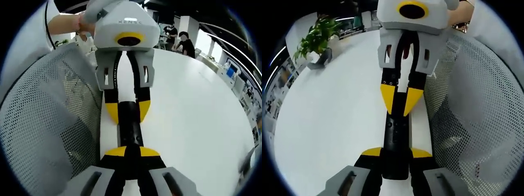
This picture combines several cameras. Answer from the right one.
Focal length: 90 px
Compute the depth of pixel (395, 133) in camera coordinates.
=> 11.5 centimetres.
Which one is farther, camera-wise: pixel (351, 77) or the table at pixel (331, 122)?
=> Pixel (351, 77).
Estimate the camera's range to pixel (341, 54).
=> 36.9 centimetres.
